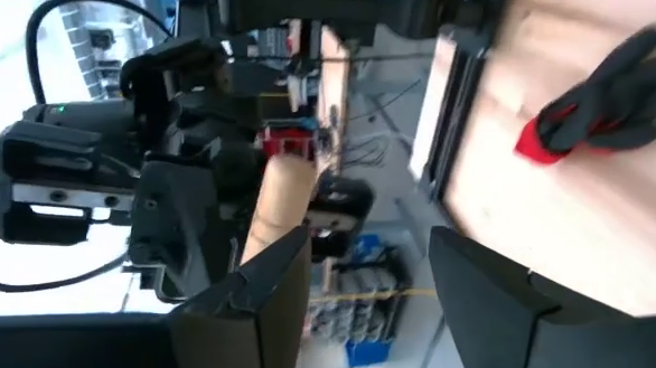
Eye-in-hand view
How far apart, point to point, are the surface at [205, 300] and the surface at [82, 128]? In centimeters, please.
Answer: 21.5 cm
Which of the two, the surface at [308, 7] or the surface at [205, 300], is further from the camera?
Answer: the surface at [308, 7]
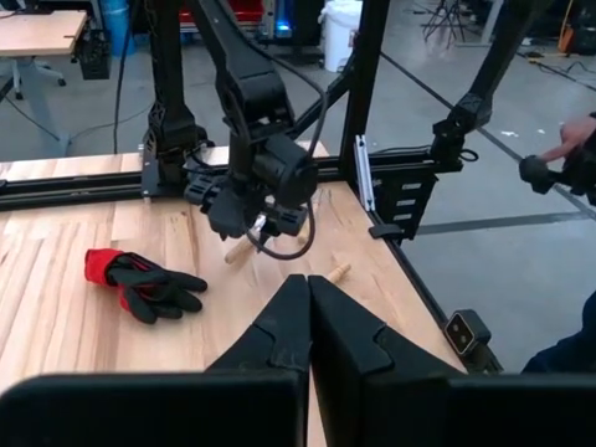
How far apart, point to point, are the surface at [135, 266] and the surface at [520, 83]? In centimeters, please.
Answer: 465.0 cm
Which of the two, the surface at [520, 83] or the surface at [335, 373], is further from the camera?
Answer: the surface at [520, 83]
